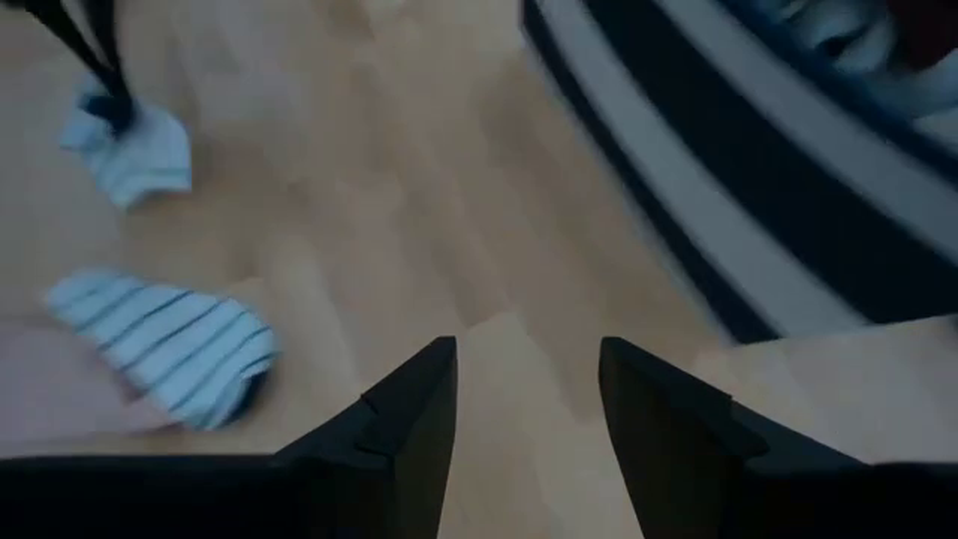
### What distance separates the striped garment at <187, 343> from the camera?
33.0 cm.

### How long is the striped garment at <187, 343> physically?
13.3 cm.

